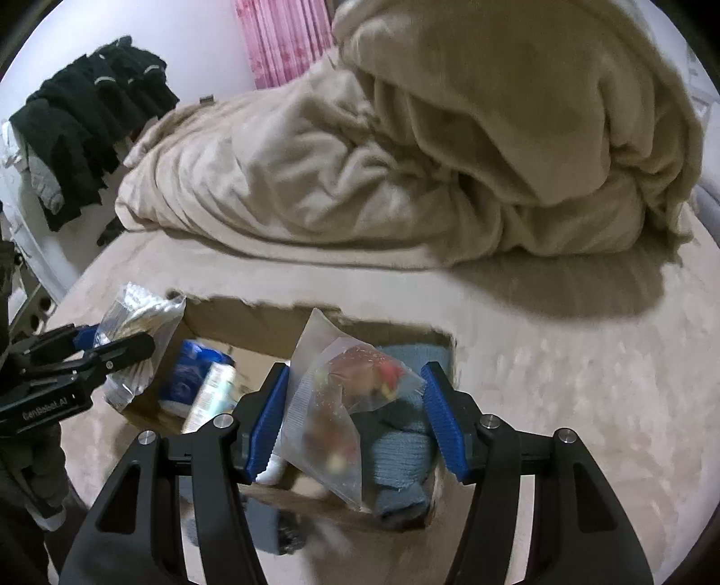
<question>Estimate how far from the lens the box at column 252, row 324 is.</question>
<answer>21.5 cm.</answer>
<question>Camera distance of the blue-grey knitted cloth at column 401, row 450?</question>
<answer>13.2 cm.</answer>
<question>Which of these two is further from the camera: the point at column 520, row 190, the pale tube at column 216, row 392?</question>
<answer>The point at column 520, row 190.</answer>
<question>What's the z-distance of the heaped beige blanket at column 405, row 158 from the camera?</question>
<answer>27.3 cm.</answer>
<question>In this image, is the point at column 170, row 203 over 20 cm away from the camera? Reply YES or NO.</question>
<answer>YES.</answer>
